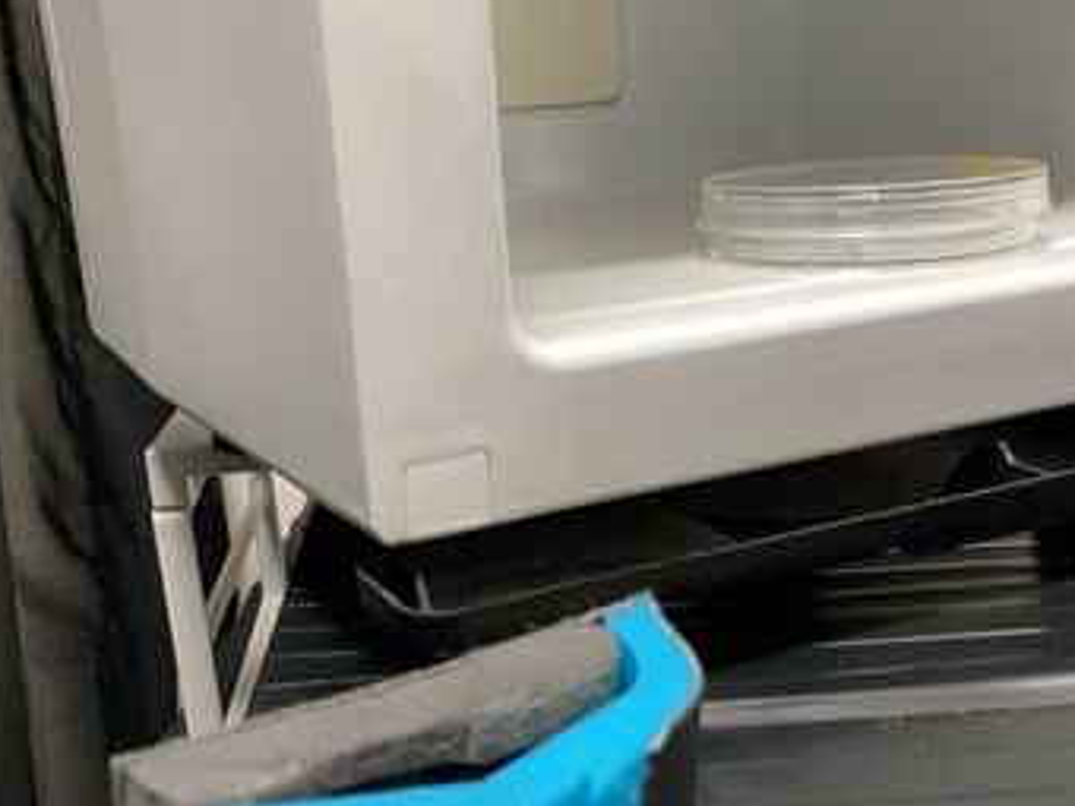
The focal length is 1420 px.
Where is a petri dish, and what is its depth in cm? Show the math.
Location: (902, 210)
Edge pixels: (700, 210), (1044, 210)
Size in the image = 1044 − 700 = 344 px
Physical size ≈ 8.8 cm
Distance = focal length × physical size ÷ size in the image = 1420 × 8.8 ÷ 344 = 36.3 cm
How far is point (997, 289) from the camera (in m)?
0.34
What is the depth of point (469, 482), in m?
0.29
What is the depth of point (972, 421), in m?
0.34
